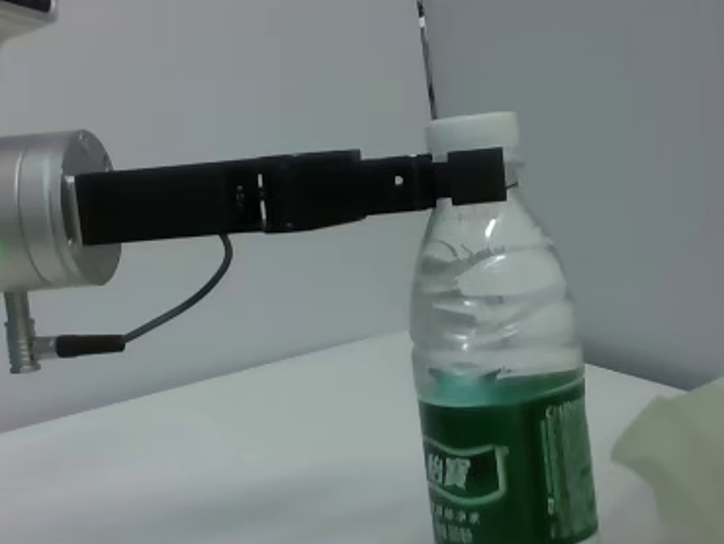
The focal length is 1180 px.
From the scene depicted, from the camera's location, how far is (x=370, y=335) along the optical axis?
91.2cm

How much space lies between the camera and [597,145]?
73.2 cm

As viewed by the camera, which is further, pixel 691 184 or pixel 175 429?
pixel 175 429

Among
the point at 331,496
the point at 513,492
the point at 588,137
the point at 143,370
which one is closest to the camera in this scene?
the point at 513,492

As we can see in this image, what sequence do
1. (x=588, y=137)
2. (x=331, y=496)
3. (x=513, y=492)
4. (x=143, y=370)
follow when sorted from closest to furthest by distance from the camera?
1. (x=513, y=492)
2. (x=331, y=496)
3. (x=588, y=137)
4. (x=143, y=370)

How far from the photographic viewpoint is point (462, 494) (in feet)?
1.363

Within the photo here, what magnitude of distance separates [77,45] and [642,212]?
38.6cm

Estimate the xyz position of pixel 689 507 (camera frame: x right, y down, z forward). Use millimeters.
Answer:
(115, 83, 413)

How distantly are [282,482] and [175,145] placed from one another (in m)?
0.298

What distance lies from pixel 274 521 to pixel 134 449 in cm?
17.6

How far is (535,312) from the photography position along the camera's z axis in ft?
1.333

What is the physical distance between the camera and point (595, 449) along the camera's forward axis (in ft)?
2.029

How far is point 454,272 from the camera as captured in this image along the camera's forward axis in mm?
412

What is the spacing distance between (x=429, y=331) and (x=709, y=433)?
14.7 centimetres

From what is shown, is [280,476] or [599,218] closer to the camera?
[280,476]

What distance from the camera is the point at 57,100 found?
0.799 m

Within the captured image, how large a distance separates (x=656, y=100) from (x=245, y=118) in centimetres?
30.5

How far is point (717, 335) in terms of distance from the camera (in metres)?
0.670

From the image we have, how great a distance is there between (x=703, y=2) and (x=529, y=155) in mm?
194

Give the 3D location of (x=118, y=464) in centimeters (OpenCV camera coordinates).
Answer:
(-14.3, 11.3, 69.7)

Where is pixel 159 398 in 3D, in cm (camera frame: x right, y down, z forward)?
(-14.1, 8.8, 82.9)

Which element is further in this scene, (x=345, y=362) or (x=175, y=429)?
(x=345, y=362)

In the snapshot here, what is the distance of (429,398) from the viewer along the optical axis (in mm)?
420
